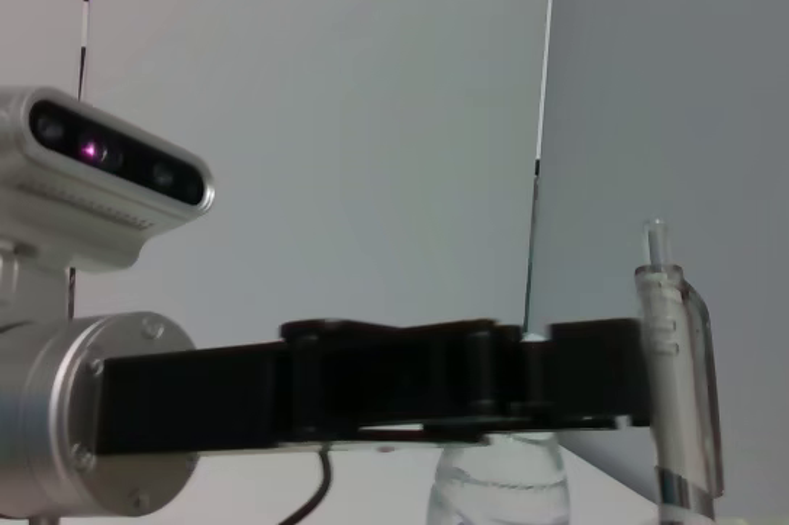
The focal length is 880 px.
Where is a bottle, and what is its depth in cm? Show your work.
Location: (504, 482)
Edges: (435, 479), (566, 479)
Size in the image = 566 - 435 = 131 px
Physical size: about 5.4 cm
Depth = focal length * physical size / size in the image = 880 * 5.4 / 131 = 36.3 cm
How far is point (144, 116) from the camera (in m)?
0.687
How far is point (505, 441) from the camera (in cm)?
35.0
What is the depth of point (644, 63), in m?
0.698
